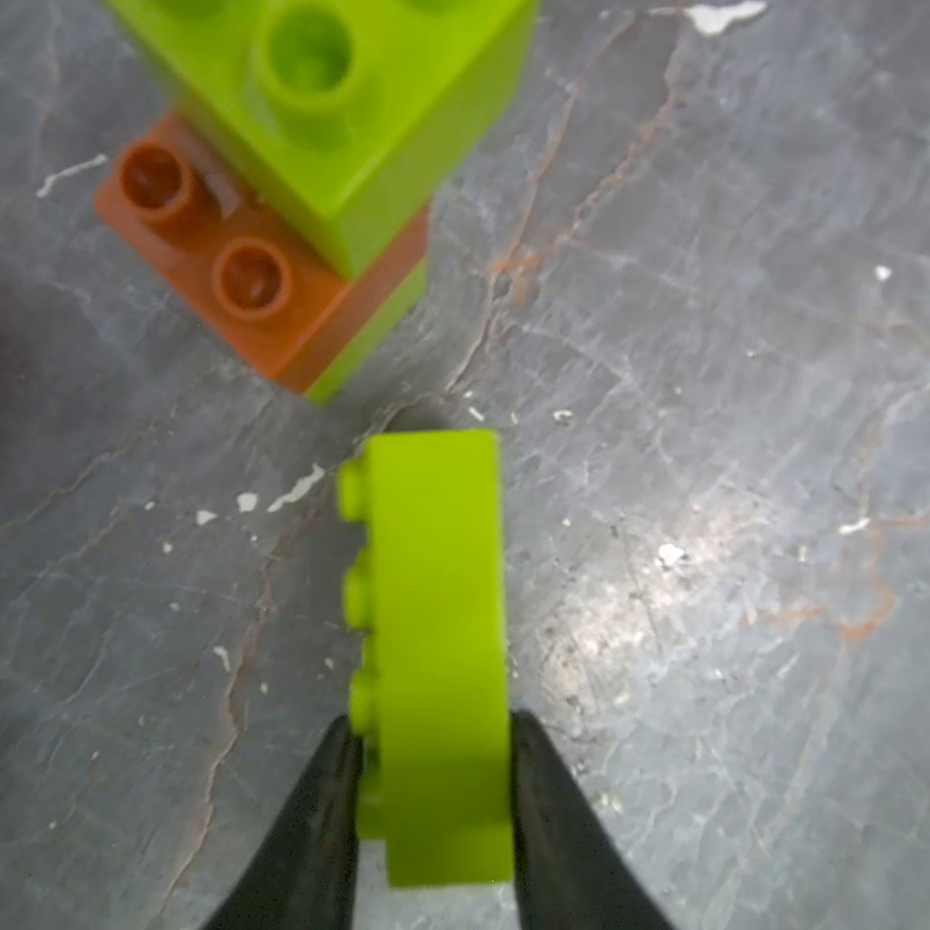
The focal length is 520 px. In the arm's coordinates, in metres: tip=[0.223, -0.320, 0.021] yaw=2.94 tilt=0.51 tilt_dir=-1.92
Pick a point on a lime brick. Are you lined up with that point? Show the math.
Lime brick: at (432, 628)
Spot straight below the gripper: (430, 763)
Offset right in the image ≈ 0.000 m
Offset up in the image ≈ 0.026 m
Image right, in the arm's axes = (cos(yaw), sin(yaw)) = (cos(2.94), sin(2.94)) = (-0.980, 0.200)
Image up, in the arm's axes = (-sin(yaw), cos(yaw)) = (-0.200, -0.980)
Move = offset right × image right + offset up × image up = 0.000 × (-0.980, 0.200) + 0.026 × (-0.200, -0.980) = (-0.005, -0.025) m
Goal = tip + move = (0.223, -0.320) + (-0.005, -0.025) = (0.218, -0.345) m
Distance to move = √((-0.005)² + (-0.025)²) = 0.025 m
Lined up (within 0.02 m)? 0.025 ≥ 0.02, so no
